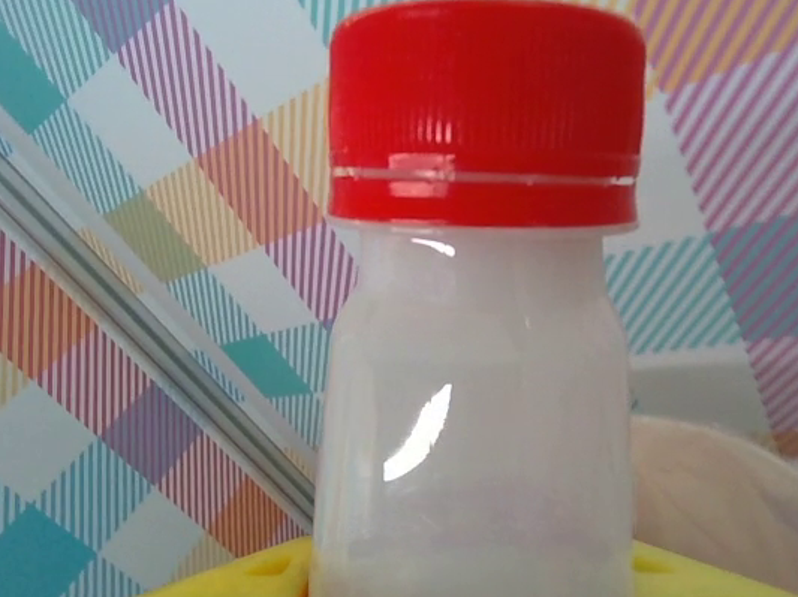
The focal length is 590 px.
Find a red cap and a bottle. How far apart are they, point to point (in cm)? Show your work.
Red cap: pixel (482, 111), depth ≈ 5.9 cm
Bottle: pixel (470, 578), depth ≈ 6.4 cm
Gap across the image ≈ 4.9 cm
Depth gap = 6.4 - 5.9 = 0.5 cm
Total distance = sqrt(gap across the image^2 + depth gap^2) = sqrt(4.9^2 + 0.5^2) = 4.9 cm
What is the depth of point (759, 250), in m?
0.339
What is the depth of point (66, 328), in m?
0.627
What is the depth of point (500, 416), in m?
0.063
